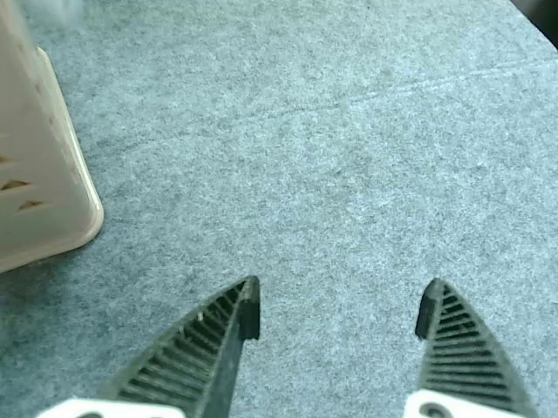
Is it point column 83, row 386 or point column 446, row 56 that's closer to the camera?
point column 83, row 386

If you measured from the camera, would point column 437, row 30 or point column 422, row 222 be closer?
point column 422, row 222

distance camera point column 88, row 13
approximately 26.9 cm

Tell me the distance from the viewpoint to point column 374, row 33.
approximately 33.0 cm

